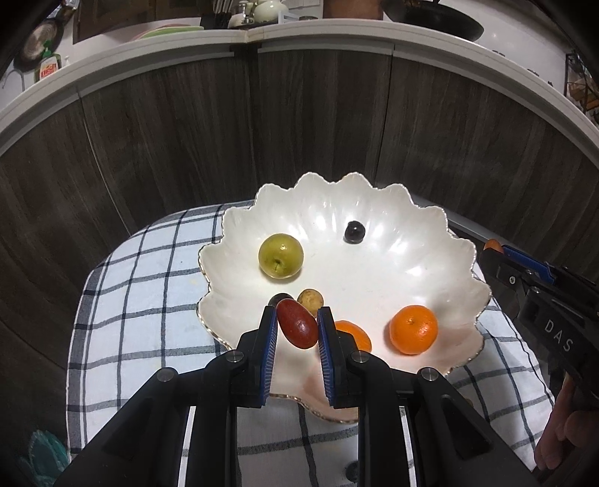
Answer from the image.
Q1. Would the reddish oval fruit at (298, 325) need a longer hook than the small dark grape at (354, 232) to pull it in to the camera?
A1. No

Q2. If fog creeps into the image from the top edge, which of the small dark grape at (354, 232) or the reddish oval fruit at (298, 325) is swallowed first?
A2. The small dark grape

Q3. Which vertical line of a 3x3 composition grid lies farther from the scalloped white bowl at (408, 259): left or right?
A3. Left

Q4. Suppose I mirror this picture across its horizontal axis. Would the checked cloth at (136, 321) then appear on the left or right?
A4. Left

Q5. The scalloped white bowl at (408, 259) should sit in the middle of the final image. Adding canvas is not allowed, only trimming: which side, left or right?
A5. Left

Q6. Were the checked cloth at (136, 321) exchanged with an item placed at the very middle of the picture, in which direction, left or right, would the checked cloth at (136, 321) be carried?
A6. Right

